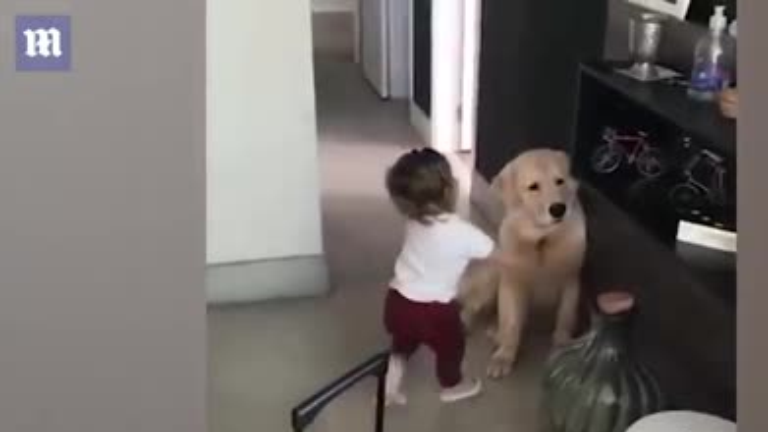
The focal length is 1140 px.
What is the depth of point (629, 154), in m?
2.982
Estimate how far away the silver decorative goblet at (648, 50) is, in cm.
290.6
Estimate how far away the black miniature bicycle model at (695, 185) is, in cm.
267.0
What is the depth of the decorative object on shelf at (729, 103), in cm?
235.0
